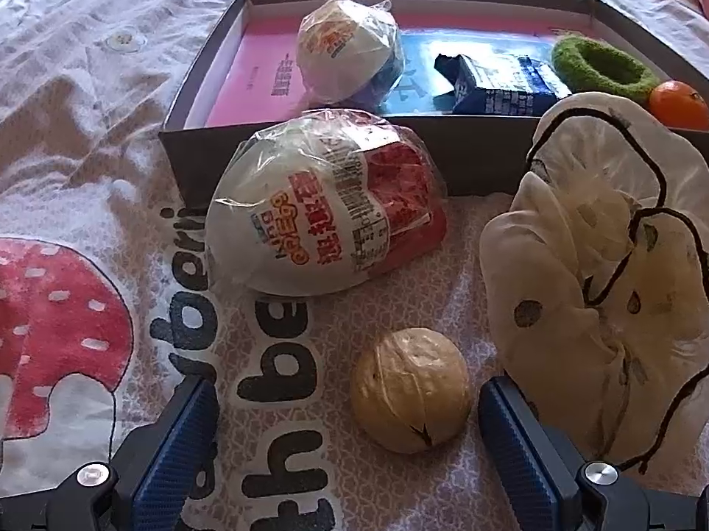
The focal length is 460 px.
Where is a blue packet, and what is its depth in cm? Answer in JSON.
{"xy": [512, 85], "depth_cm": 18.1}
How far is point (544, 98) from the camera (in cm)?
17.6
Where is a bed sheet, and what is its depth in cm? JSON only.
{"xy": [9, 162], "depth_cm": 21.1}
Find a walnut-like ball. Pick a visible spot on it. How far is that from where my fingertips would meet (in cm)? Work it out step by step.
Where the fingertips would meet: pixel (351, 381), depth ≈ 13.1 cm
Walnut-like ball: pixel (410, 381), depth ≈ 10.8 cm
Ahead = object depth - fingertip depth = 10.8 - 13.1 = -2.3 cm
Right of the fingertips ≈ 1.4 cm
Down from the fingertips ≈ -0.6 cm
Straight-line distance = √(ahead² + right² + down²) = √((-2.3)² + 1.4² + (-0.6)²) = 2.8 cm
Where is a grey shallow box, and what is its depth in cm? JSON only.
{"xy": [479, 155], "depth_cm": 16.8}
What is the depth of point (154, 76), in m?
0.251
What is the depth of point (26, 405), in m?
0.111
